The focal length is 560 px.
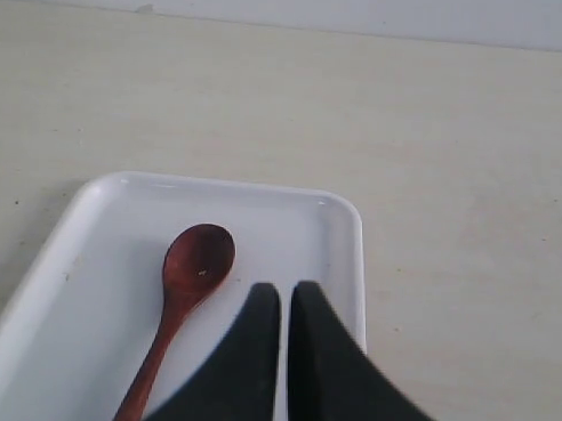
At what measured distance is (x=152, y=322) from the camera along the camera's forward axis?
0.325 meters

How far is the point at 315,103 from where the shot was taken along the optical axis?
52.0 cm

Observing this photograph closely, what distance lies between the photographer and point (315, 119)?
499 mm

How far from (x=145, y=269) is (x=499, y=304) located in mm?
218

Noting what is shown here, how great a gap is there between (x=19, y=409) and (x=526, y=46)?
596mm

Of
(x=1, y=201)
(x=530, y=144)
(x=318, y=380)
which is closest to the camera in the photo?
(x=318, y=380)

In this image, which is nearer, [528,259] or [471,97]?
[528,259]

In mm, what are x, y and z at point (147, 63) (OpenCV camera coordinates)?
(-134, -148, 561)

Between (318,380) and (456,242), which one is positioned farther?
(456,242)

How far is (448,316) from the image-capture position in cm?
33.7

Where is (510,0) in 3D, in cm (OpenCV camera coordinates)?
(24.4, -22.4, 58.6)

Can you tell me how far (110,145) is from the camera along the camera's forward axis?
1.486 ft

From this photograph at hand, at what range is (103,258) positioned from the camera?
0.360 m

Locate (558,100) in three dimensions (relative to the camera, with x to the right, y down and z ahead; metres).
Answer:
(0.270, -0.107, 0.541)

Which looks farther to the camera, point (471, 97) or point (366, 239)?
point (471, 97)

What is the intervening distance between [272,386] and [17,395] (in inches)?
10.04

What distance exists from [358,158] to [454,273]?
0.134 meters

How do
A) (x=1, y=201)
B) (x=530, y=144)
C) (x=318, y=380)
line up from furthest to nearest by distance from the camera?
1. (x=530, y=144)
2. (x=1, y=201)
3. (x=318, y=380)

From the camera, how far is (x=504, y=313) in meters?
0.341

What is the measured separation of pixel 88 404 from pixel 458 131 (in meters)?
0.363

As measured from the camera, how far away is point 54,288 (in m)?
0.339

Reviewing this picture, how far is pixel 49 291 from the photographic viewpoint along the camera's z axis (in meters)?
0.337

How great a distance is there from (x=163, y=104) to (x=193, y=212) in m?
0.151
